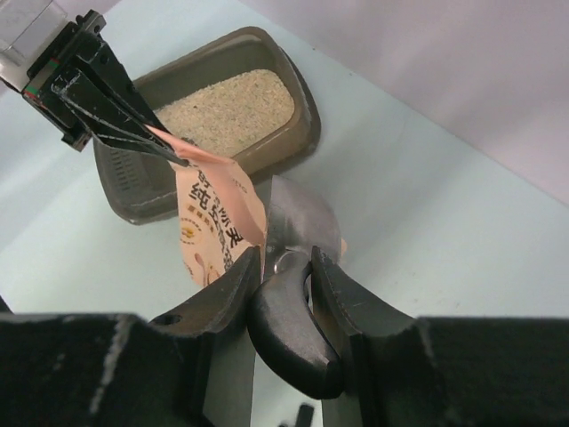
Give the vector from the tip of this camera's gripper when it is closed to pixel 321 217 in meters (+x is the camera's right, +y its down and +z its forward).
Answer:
(0.018, -0.016, 0.030)

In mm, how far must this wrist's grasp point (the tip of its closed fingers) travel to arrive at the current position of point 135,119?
212

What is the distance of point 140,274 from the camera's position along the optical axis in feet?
1.821

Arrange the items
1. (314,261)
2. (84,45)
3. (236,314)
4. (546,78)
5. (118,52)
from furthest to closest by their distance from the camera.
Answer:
(118,52) > (546,78) > (84,45) > (314,261) > (236,314)

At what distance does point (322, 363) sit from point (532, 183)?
589 mm

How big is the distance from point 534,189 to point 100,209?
714 mm

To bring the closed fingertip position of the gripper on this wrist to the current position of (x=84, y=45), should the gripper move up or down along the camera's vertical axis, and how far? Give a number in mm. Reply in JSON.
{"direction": "up", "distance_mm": 141}

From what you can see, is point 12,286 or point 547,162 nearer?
point 547,162

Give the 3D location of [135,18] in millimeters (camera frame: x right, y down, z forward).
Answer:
(-333, -429, 747)

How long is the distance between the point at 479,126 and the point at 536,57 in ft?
0.462

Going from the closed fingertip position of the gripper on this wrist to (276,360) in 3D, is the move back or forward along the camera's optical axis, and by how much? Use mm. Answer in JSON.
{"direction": "back", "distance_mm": 60}

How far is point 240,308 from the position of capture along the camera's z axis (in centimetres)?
8.8

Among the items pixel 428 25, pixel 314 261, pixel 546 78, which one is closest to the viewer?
pixel 314 261

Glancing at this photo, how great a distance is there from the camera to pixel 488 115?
0.497 m

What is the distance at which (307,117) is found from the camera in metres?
0.507

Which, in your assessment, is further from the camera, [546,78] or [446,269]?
[446,269]

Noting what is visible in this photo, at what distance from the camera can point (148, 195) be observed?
1.662ft

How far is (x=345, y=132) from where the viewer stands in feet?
1.979

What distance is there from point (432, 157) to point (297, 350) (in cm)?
55.3

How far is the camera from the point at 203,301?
8.8 centimetres

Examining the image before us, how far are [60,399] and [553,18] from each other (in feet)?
1.595

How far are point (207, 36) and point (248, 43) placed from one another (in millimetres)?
176

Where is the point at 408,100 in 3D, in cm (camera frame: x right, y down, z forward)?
(20.7, -19.8, 59.7)

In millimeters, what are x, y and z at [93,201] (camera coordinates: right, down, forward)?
(-343, -25, 607)

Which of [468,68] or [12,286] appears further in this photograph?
[12,286]

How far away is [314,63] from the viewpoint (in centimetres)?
65.9

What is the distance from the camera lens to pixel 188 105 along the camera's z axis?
647 millimetres
